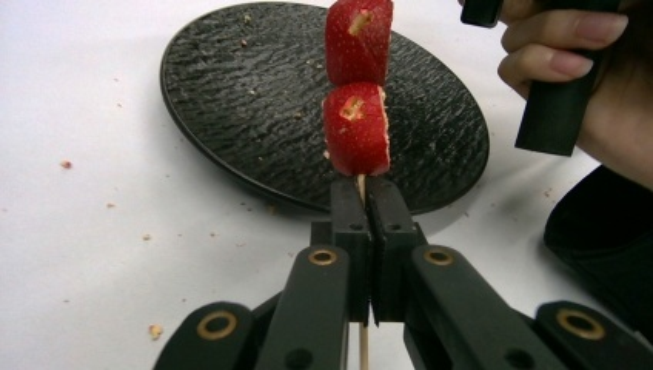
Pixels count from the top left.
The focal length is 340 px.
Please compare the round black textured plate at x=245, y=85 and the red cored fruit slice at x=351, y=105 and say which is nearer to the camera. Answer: the red cored fruit slice
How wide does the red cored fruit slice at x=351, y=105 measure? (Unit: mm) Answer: about 18 millimeters
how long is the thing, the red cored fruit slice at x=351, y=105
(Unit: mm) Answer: about 27 millimeters
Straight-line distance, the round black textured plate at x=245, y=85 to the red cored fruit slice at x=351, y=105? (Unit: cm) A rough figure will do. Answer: about 13 centimeters
